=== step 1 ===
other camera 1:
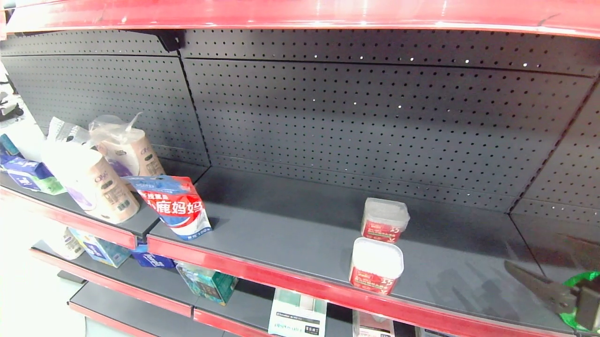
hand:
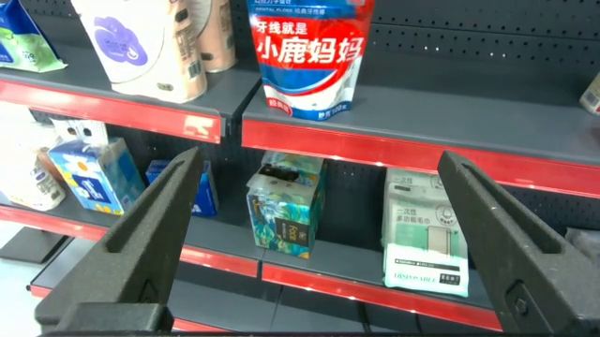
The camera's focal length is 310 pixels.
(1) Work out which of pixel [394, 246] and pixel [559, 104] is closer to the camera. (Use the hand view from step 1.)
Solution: Pixel [559, 104] is nearer.
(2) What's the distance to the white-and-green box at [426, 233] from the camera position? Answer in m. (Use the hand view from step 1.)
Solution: Around 0.673 m.
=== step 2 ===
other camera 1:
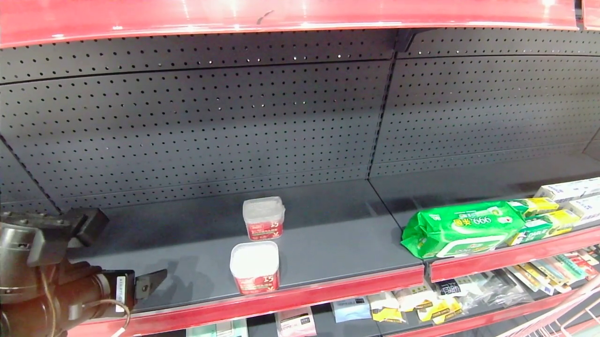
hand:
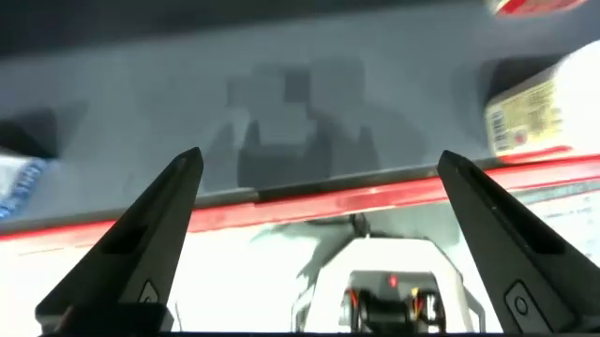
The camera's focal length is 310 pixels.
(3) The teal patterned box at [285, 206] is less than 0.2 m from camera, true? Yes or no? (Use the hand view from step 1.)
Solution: no
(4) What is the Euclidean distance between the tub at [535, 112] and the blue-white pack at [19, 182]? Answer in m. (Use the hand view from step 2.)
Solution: Estimated: 0.356 m.
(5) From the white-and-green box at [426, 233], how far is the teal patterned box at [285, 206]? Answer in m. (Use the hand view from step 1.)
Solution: Estimated: 0.322 m.
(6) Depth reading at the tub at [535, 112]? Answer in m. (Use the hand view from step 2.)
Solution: 0.191 m, roughly.
